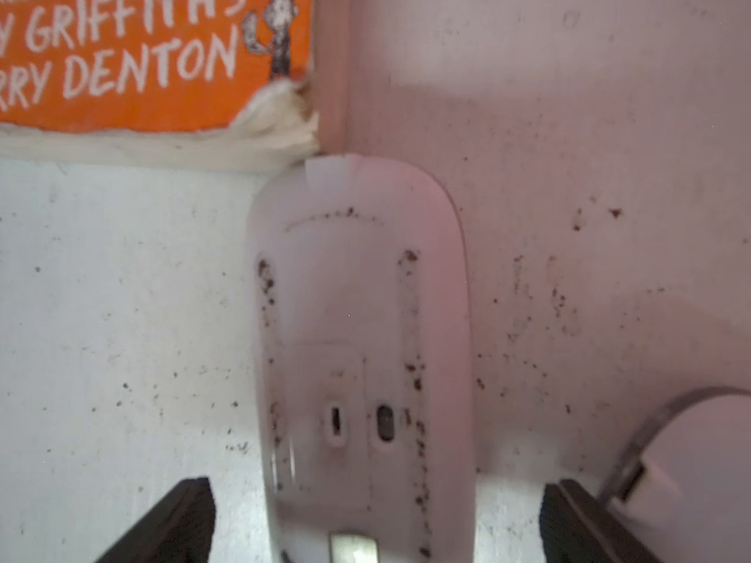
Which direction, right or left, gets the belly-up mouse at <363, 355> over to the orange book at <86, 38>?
left
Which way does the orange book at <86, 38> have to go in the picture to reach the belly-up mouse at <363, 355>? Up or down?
down
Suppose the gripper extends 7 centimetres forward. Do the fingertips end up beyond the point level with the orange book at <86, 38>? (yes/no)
yes
